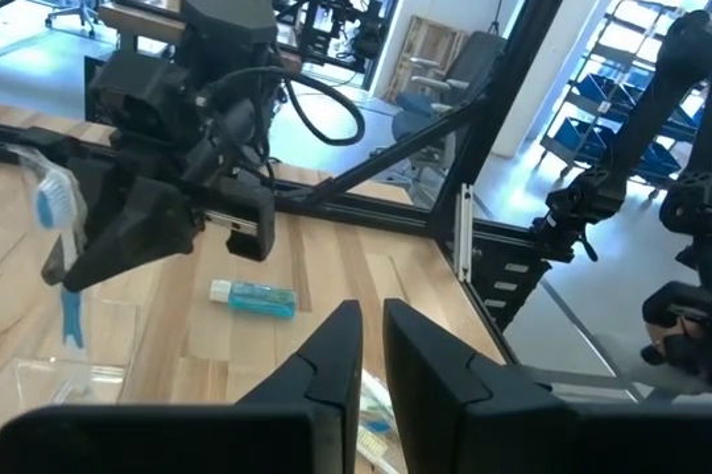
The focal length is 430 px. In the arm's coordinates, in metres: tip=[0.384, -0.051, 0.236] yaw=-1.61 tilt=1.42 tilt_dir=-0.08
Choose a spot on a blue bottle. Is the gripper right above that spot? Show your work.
Blue bottle: at (249, 296)
Where the gripper would land: below the picture
Offset right in the picture ~ -0.047 m
Offset up in the picture ~ 0.276 m
Picture right, in the arm's axes = (cos(yaw), sin(yaw)) = (cos(-1.61), sin(-1.61)) = (-0.039, -0.999)
Picture up, in the arm's axes = (-sin(yaw), cos(yaw)) = (0.999, -0.039)
Move = offset right * picture right + offset up * picture up = -0.047 * (-0.039, -0.999) + 0.276 * (0.999, -0.039) = (0.278, 0.036) m
Target = tip + move = (0.384, -0.051) + (0.278, 0.036) = (0.662, -0.015) m
Length of the move = sqrt(0.278**2 + 0.036**2) = 0.280 m
Lined up (within 0.02 m)? 0.280 >= 0.02, so no
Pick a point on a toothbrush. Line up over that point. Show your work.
Toothbrush: at (57, 208)
Where the gripper would land: below the picture
Offset right in the picture ~ -0.148 m
Offset up in the picture ~ 0.117 m
Picture right, in the arm's axes = (cos(yaw), sin(yaw)) = (cos(-1.61), sin(-1.61)) = (-0.039, -0.999)
Picture up, in the arm's axes = (-sin(yaw), cos(yaw)) = (0.999, -0.039)
Move = offset right * picture right + offset up * picture up = -0.148 * (-0.039, -0.999) + 0.117 * (0.999, -0.039) = (0.123, 0.143) m
Target = tip + move = (0.384, -0.051) + (0.123, 0.143) = (0.507, 0.092) m
Length of the move = sqrt(0.123**2 + 0.143**2) = 0.189 m
Lined up before moving (within 0.02 m)? 0.189 >= 0.02, so no
